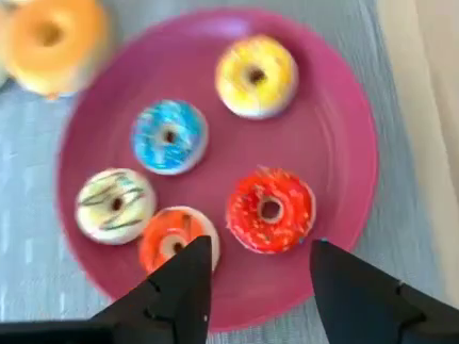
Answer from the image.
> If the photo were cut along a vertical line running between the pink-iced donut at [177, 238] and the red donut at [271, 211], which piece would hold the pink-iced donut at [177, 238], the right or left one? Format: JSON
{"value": "left"}
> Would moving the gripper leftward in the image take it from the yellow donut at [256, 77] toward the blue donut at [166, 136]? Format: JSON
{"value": "yes"}
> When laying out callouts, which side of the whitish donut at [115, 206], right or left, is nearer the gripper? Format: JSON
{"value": "right"}
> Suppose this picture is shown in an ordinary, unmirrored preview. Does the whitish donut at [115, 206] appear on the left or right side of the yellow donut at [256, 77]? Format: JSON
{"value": "left"}
